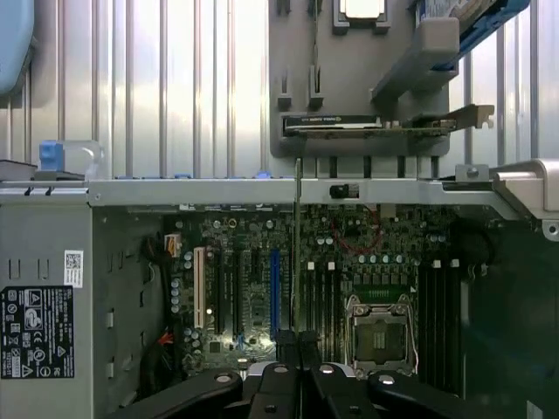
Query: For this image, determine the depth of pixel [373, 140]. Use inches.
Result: Looks like 15.6 in.
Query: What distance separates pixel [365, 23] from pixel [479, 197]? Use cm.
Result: About 25.4 cm, straight-line.
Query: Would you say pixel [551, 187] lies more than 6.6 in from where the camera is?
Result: Yes.
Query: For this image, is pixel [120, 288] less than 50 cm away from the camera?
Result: Yes.
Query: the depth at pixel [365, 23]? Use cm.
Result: 38.9 cm, roughly.
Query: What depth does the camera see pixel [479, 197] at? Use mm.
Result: About 249 mm.
